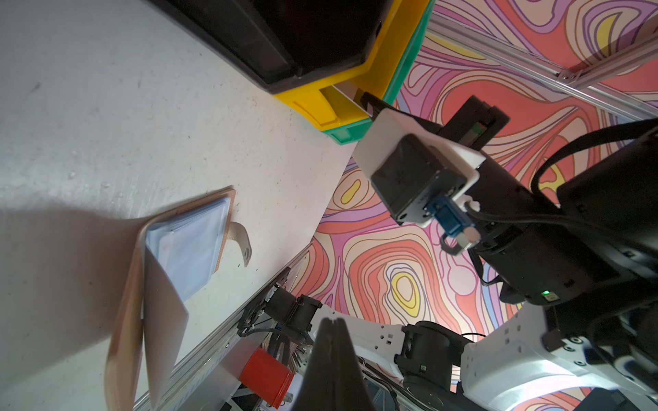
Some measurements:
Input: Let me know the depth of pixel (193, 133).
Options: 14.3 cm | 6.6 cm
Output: 14.3 cm
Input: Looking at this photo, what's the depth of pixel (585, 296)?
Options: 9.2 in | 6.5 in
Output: 6.5 in
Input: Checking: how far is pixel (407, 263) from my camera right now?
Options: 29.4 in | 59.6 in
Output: 29.4 in
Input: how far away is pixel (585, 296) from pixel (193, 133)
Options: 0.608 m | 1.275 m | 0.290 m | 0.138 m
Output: 0.290 m
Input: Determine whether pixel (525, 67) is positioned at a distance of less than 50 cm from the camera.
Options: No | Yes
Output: No
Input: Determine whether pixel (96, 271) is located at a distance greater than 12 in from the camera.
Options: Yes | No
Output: No
